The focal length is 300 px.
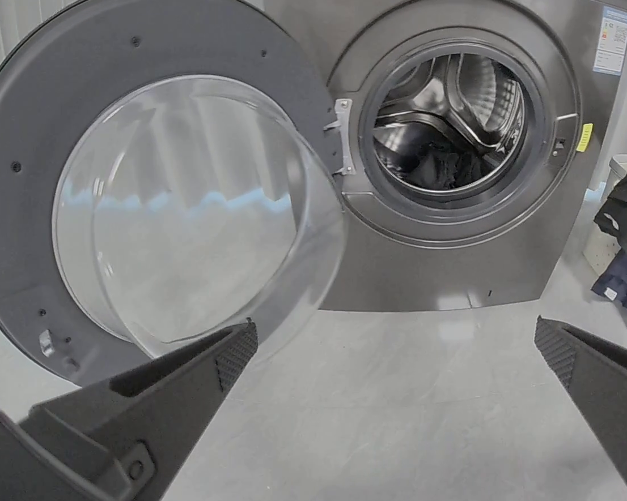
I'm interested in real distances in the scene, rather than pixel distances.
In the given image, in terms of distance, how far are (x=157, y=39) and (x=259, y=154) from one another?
0.464ft

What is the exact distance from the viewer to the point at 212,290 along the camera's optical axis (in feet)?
1.172

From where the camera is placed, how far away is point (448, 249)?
554mm

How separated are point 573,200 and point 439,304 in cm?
39.2

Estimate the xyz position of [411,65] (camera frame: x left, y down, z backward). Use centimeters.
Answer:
(-12.9, -25.8, -33.9)

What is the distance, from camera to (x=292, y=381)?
0.650 metres

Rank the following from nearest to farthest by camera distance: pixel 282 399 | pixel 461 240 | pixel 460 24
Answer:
pixel 460 24, pixel 461 240, pixel 282 399

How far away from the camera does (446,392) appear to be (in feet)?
1.855

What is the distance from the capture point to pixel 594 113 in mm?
304

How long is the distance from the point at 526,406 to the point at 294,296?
20.99 inches

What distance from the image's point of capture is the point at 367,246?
1.913ft

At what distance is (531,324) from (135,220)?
0.809m

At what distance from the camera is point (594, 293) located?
60.6 cm

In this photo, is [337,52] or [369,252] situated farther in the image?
[369,252]

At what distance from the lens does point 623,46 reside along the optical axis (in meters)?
0.213

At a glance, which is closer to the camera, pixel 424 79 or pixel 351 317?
pixel 424 79

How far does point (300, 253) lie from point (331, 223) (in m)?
0.074

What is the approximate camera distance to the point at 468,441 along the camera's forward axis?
481 millimetres

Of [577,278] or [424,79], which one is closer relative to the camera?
[424,79]

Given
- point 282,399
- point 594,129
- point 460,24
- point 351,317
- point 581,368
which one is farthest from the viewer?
point 351,317

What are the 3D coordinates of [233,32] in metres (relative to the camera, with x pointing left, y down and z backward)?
(0.087, -0.196, -0.230)

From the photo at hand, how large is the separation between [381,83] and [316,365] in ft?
1.931

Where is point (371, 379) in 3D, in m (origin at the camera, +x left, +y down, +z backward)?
(-0.111, 0.281, -0.624)
